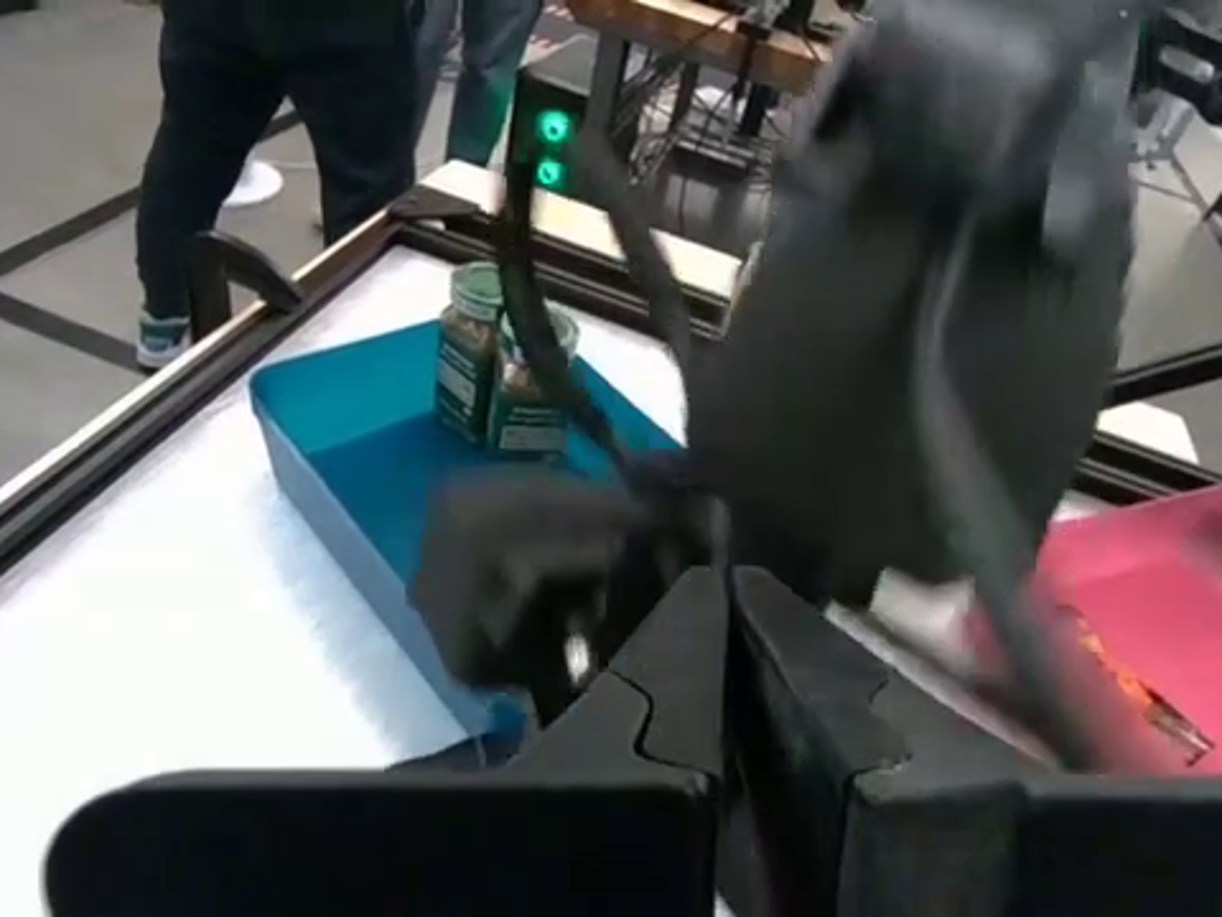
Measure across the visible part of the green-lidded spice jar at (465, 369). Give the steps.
Physical span ≈ 10.7 cm
Endpoints: (460, 430), (474, 263)
Span in the image = sqrt((474 - 460)^2 + (430 - 263)^2) = 168 px
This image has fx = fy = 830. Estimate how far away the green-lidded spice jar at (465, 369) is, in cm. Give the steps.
Distance from the camera = focal length * physical span / span in the image = 830 * 10.7 / 168 = 52.9 cm
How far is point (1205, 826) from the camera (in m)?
0.03
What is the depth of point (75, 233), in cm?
201.0
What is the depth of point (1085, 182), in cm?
12.3
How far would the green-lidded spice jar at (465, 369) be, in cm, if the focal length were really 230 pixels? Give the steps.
Distance from the camera = focal length * physical span / span in the image = 230 * 10.7 / 168 = 14.6 cm
